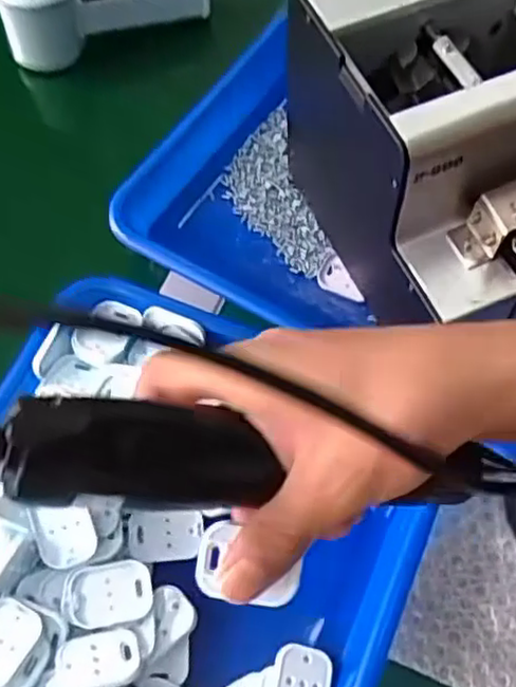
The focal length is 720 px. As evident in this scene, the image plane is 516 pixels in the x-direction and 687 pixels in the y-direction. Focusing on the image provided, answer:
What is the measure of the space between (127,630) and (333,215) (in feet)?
0.888

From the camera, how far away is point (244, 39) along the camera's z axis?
60.9 centimetres

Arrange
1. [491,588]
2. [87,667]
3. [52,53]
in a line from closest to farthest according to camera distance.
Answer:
[87,667]
[491,588]
[52,53]

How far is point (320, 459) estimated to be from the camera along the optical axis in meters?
0.245

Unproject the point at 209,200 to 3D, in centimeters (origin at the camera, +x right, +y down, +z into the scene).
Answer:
(-3.2, -9.6, 49.8)

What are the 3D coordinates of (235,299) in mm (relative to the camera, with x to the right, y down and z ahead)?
(-13, -26, 433)

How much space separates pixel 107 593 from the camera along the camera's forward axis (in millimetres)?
360

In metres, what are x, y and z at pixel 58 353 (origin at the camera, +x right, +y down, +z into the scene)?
(-0.115, 0.006, 0.423)

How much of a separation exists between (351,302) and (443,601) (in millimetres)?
189

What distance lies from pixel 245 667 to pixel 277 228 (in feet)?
0.894

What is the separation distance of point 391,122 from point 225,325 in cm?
15.1

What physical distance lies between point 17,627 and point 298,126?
1.059 feet

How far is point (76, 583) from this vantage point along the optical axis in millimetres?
361

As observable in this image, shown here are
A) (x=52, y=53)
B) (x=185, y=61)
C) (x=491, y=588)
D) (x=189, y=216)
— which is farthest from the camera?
(x=185, y=61)

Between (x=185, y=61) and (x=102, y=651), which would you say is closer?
(x=102, y=651)

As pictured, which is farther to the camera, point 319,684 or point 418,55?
point 418,55

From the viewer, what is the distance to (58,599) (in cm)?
36.3

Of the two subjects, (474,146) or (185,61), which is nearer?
(474,146)

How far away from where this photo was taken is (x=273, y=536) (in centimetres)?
25.7

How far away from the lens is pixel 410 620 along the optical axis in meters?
0.364

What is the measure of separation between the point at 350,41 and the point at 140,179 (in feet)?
0.558

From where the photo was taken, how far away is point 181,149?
0.492m

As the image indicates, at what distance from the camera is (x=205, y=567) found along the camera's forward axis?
0.900 ft
